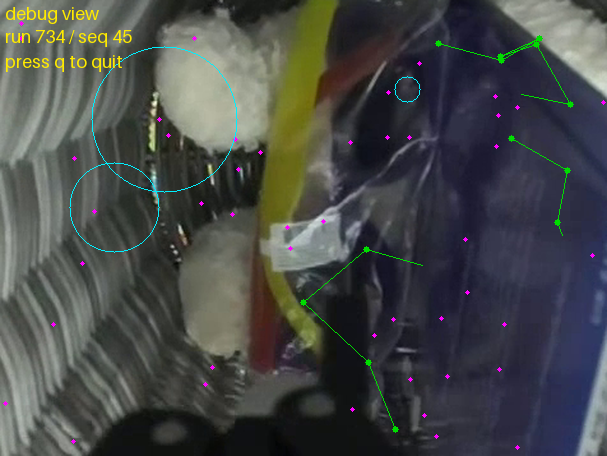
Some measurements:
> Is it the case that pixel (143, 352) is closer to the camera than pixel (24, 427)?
Nope
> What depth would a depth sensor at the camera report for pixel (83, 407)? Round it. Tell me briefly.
24 cm or so.
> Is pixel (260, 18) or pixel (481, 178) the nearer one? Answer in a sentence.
The nearer one is pixel (481, 178).
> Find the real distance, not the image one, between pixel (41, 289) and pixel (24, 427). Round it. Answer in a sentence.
The distance is about 4 cm.
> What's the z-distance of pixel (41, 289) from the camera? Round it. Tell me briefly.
Roughly 24 cm.
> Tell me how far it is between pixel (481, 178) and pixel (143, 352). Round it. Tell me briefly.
Straight line: 12 cm.
